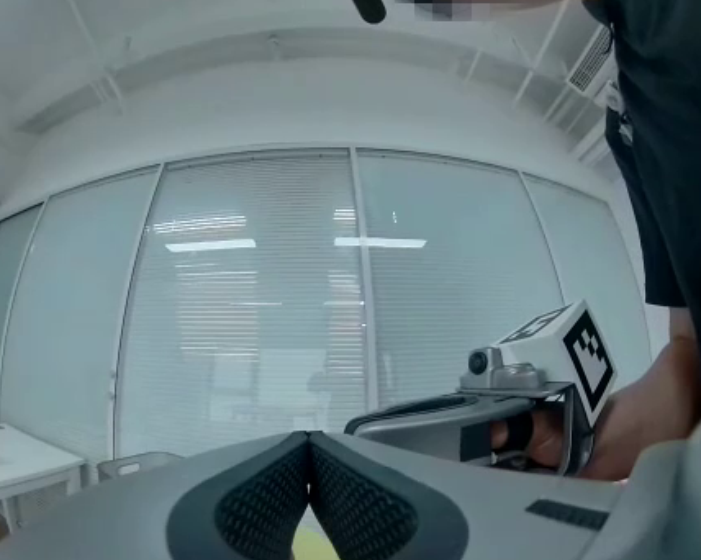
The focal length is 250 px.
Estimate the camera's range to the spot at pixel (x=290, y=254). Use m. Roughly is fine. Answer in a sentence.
That's 1.01 metres.
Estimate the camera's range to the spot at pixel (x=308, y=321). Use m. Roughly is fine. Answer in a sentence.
That's 0.92 metres.
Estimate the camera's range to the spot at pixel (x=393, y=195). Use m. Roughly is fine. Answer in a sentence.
That's 1.19 metres.
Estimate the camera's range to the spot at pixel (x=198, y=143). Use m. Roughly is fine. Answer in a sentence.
That's 1.23 metres.
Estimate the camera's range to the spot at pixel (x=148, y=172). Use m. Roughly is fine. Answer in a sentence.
That's 1.13 metres.
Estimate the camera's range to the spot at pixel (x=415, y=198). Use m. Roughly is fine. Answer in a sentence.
That's 1.20 metres.
